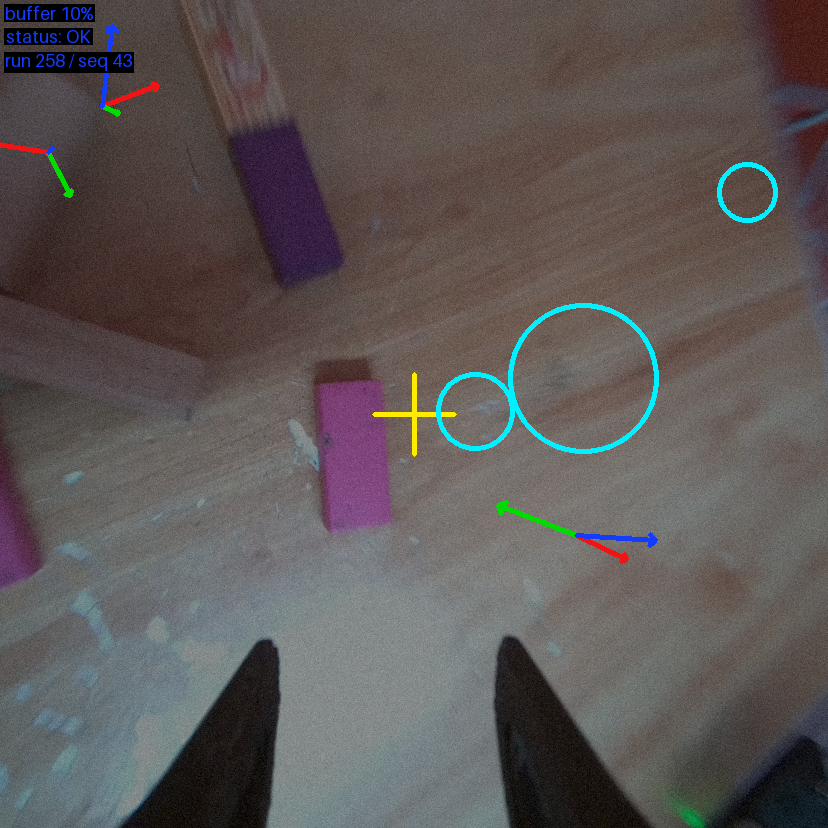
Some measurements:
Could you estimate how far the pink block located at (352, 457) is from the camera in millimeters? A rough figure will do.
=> It's roughly 212 millimetres from the lens.
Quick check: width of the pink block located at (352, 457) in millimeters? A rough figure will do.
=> I'd say 31 millimetres.
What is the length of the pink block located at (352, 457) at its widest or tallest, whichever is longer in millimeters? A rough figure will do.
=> Around 64 millimetres, longest side.
